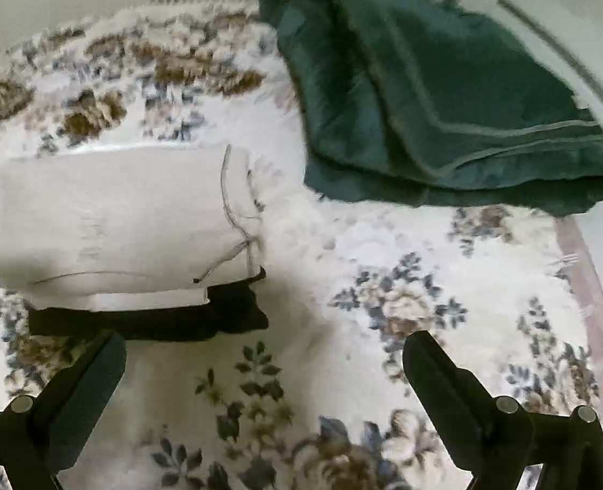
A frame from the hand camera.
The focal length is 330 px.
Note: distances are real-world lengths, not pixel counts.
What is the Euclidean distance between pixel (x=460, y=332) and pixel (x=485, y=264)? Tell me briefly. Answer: The straight-line distance between pixel (x=460, y=332) and pixel (x=485, y=264) is 14.0cm.
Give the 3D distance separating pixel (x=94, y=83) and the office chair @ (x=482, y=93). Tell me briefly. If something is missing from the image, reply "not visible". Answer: not visible
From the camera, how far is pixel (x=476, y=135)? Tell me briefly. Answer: In camera coordinates, pixel (x=476, y=135) has a depth of 34.7cm.
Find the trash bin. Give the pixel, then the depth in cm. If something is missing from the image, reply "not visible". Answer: not visible
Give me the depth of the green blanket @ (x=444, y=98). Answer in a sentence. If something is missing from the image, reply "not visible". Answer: The distance from the camera to the green blanket @ (x=444, y=98) is 33.7cm.
